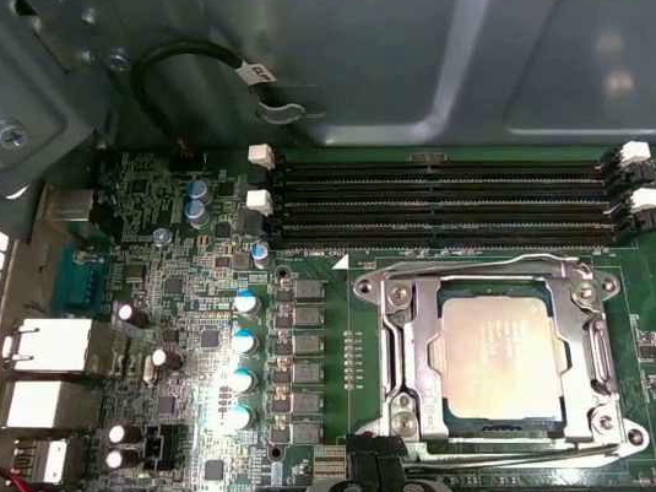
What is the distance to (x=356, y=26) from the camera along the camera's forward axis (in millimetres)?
157

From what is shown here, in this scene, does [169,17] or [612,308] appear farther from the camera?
[612,308]

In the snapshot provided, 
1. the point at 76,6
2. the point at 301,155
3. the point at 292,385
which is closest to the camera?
the point at 76,6

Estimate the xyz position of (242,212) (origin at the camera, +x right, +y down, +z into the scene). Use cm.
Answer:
(-3.5, -1.3, 19.9)

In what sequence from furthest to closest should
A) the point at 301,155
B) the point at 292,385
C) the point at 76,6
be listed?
the point at 301,155 → the point at 292,385 → the point at 76,6

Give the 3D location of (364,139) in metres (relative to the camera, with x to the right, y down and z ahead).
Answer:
(0.016, -0.046, 0.211)

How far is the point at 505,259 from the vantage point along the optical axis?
18.7 cm

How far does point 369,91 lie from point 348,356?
0.327ft

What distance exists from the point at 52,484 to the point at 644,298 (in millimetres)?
220

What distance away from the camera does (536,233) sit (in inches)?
7.47

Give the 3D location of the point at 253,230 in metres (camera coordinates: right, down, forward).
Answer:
(-0.027, -0.006, 0.179)

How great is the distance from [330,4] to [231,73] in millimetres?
44

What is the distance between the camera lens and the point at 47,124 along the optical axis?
14.6 centimetres

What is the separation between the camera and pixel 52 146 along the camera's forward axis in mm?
152

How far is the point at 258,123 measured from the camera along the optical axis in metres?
0.199

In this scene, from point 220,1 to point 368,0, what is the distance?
0.044m

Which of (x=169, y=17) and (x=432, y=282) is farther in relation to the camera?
(x=432, y=282)

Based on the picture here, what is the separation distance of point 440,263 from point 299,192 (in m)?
0.064

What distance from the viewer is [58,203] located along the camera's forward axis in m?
0.178

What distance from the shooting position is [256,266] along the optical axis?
0.192 metres

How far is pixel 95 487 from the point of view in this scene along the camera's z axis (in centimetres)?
16.6

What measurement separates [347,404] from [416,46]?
0.126 metres

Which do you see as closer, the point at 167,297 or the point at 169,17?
the point at 169,17
